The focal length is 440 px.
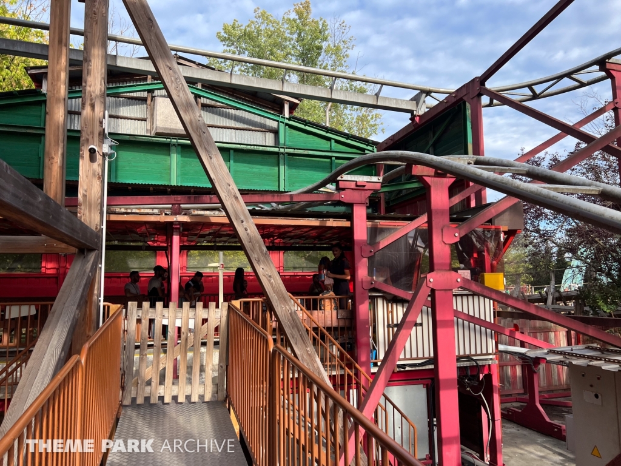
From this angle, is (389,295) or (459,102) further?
(459,102)

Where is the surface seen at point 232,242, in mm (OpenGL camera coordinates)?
(-2515, -303, -14180)

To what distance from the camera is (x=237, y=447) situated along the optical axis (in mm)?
4730

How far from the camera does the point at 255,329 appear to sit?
4270 millimetres

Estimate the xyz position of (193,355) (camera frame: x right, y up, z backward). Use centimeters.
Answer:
(-176, -184, -662)

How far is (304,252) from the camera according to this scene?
1628 cm

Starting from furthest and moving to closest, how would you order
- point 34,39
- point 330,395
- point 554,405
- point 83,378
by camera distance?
point 34,39, point 554,405, point 83,378, point 330,395

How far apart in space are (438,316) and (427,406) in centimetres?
545

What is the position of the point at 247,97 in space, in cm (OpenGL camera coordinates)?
(-221, 474, -1544)

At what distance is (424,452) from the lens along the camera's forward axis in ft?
32.6

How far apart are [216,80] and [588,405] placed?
1227 centimetres

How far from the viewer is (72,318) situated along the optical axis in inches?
136

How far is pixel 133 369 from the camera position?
6.64 metres

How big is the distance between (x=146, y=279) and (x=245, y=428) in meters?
10.8

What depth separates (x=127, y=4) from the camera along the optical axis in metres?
4.48

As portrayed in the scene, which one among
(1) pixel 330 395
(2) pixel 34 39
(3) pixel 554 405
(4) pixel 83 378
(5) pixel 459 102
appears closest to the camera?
(1) pixel 330 395

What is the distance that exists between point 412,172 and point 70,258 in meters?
10.8

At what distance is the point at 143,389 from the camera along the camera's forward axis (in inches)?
256

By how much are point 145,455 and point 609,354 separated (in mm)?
6393

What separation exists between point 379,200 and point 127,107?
9.05m

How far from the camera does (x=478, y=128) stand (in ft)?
39.9

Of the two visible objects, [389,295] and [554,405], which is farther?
[554,405]

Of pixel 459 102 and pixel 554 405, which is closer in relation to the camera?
pixel 459 102
